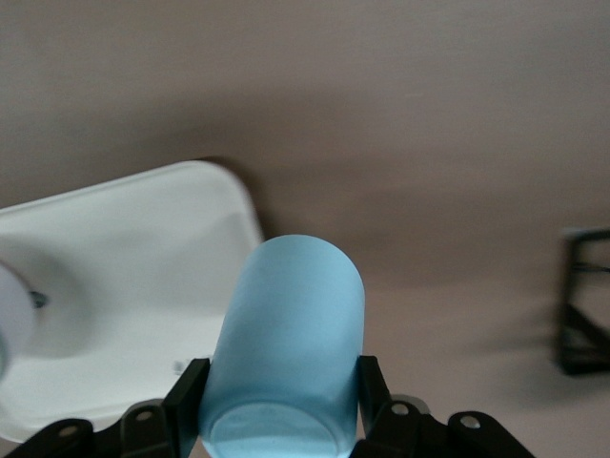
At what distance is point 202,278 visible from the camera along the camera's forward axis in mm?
288

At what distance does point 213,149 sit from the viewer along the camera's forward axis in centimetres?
24.8

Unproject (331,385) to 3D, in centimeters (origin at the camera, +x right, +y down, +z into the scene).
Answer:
(0.8, 5.2, 12.6)

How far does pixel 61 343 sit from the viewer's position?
0.317 m

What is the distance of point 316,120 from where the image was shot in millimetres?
239

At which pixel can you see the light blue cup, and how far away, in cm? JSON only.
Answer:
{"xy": [287, 333], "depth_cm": 13.6}

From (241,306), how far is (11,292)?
8.84 inches

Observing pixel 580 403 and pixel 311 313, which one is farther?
pixel 580 403

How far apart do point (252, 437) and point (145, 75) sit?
0.215 metres

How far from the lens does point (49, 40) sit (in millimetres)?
222

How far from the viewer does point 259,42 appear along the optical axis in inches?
8.71

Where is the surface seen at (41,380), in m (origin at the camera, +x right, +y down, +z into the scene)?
(-0.244, 0.135, 0.335)

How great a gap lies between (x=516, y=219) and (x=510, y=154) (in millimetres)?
50

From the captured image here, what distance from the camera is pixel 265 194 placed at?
26.0 centimetres

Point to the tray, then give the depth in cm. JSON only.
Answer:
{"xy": [144, 247], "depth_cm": 27.8}

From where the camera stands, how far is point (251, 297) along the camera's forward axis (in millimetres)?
157

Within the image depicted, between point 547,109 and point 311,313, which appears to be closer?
point 311,313

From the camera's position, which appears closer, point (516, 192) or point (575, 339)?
point (516, 192)

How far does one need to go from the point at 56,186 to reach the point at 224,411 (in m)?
0.227
